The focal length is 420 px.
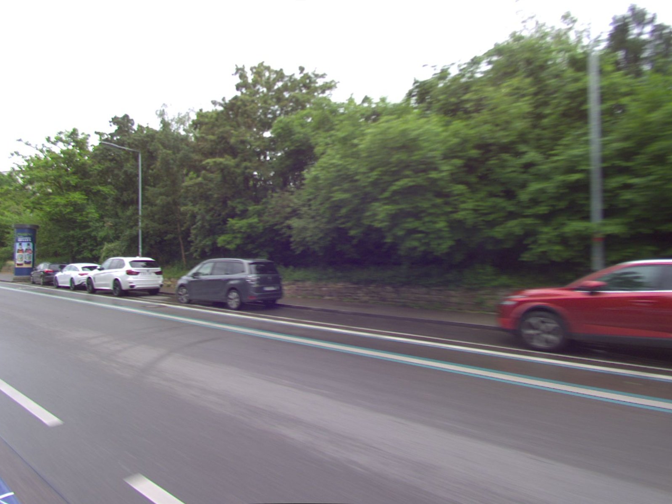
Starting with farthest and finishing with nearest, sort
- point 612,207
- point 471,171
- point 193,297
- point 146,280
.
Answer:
point 146,280
point 193,297
point 471,171
point 612,207

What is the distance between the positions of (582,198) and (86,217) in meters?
32.5

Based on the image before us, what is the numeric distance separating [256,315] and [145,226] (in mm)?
14706

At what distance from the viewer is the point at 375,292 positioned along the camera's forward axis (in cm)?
1467

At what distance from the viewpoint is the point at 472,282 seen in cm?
1268

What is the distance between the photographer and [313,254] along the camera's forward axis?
18.2 meters

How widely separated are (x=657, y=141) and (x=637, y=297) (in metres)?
4.29

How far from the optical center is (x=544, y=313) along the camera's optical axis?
773 centimetres

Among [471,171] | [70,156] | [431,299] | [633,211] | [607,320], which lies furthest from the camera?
[70,156]

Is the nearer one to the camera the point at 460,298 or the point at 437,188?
the point at 437,188

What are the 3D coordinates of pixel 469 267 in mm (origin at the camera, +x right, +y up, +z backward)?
(4411, -493, -14299)

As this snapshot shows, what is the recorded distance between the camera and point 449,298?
42.8 feet

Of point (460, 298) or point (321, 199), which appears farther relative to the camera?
point (321, 199)

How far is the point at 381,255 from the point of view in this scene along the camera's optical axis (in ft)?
59.1

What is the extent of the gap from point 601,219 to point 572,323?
4.04 metres

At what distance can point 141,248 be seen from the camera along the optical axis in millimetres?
29587

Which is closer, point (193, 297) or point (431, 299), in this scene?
point (431, 299)

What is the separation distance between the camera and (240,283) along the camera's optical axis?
1316 cm

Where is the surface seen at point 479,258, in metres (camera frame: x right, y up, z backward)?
(4.56, -0.21, -13.79)

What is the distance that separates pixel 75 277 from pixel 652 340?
77.7ft

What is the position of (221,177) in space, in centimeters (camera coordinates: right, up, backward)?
(-545, 344, -1964)

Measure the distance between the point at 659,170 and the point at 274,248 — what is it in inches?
558

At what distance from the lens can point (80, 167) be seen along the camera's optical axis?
32149 mm
